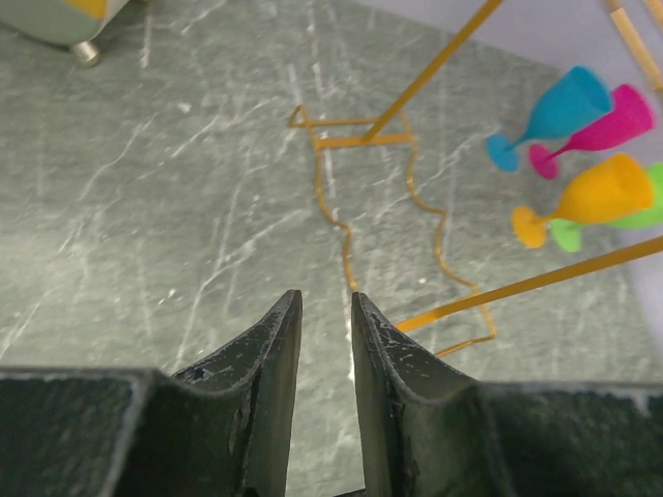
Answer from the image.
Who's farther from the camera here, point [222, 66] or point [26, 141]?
The more distant is point [222, 66].
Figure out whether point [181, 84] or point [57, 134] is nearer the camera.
Point [57, 134] is nearer.
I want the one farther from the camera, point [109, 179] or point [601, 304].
I'd go with point [601, 304].
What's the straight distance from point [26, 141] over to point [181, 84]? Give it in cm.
roughly 18cm
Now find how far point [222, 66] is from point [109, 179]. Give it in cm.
Around 21cm, point to point.
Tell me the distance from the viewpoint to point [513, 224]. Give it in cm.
Somewhere near 65cm.
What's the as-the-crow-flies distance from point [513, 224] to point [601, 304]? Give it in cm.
Around 21cm.
